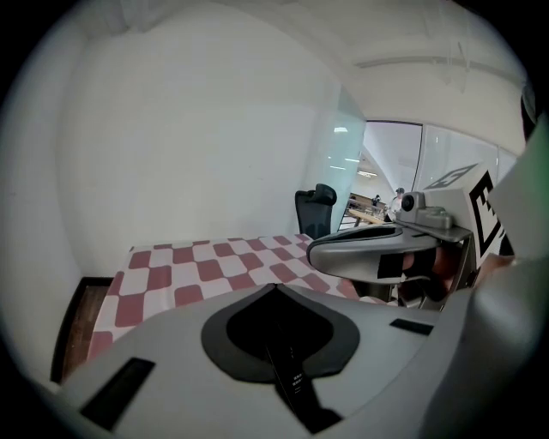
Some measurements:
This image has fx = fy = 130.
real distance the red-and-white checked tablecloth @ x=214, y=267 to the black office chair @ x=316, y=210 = 38 in
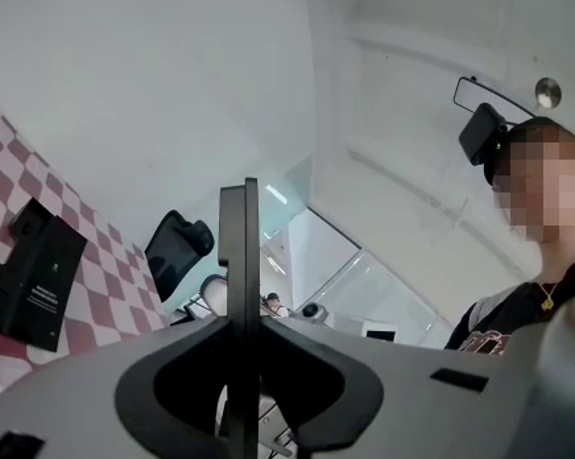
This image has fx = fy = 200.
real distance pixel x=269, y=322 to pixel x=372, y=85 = 107 in
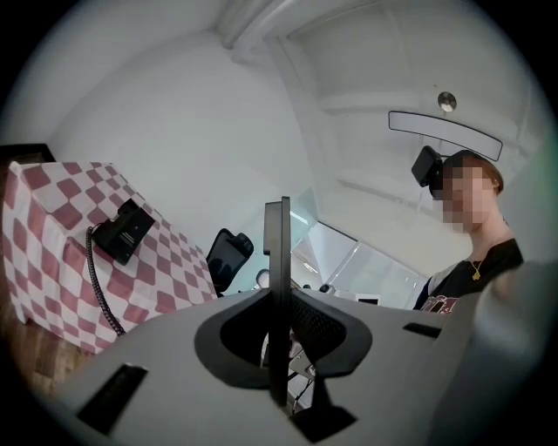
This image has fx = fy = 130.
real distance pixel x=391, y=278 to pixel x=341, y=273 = 30 in
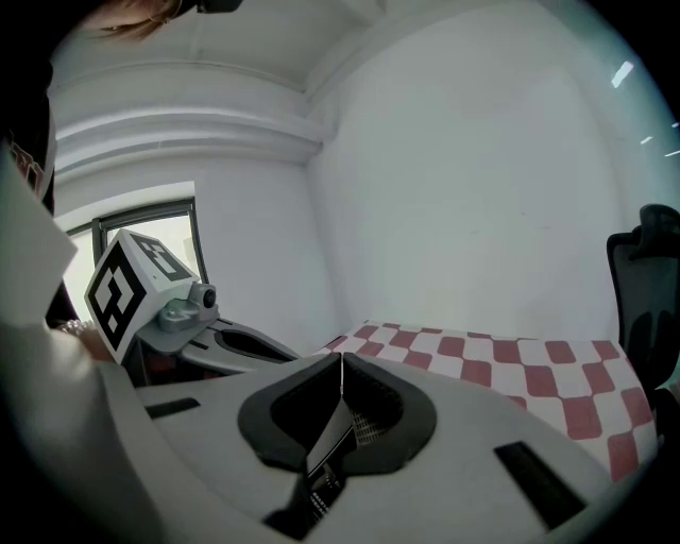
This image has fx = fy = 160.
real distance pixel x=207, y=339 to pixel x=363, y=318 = 58 in
